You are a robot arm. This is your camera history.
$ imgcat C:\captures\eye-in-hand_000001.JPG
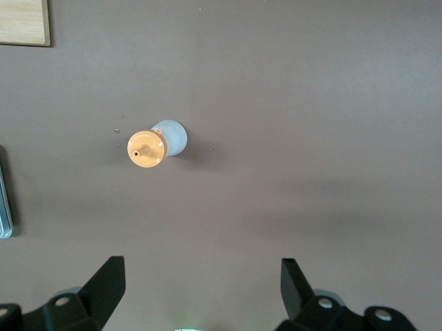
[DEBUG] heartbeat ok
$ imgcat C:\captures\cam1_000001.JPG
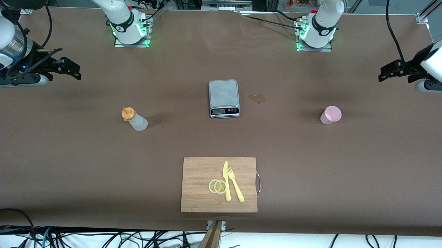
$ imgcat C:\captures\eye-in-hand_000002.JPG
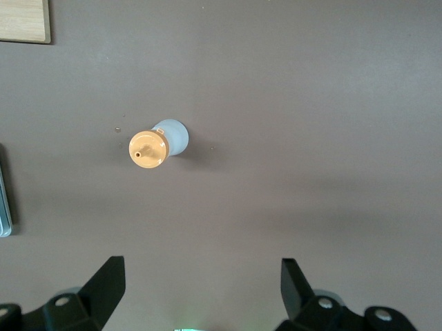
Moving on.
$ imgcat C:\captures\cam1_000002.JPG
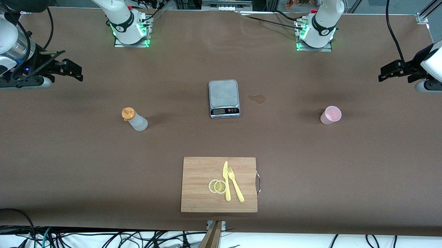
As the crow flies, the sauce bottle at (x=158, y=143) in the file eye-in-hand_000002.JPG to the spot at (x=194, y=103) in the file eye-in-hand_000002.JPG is 173 mm.
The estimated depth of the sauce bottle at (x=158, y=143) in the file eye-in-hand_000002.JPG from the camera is 369 mm.
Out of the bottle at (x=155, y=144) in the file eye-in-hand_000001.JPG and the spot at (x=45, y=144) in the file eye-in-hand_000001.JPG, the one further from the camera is the spot at (x=45, y=144) in the file eye-in-hand_000001.JPG.
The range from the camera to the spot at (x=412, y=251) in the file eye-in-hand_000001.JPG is 576 mm.
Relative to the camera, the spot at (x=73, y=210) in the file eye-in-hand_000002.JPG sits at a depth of 566 mm.
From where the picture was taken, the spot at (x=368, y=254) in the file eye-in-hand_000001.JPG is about 579 mm away.
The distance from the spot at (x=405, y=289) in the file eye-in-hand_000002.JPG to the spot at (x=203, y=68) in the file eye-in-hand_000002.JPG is 648 mm.
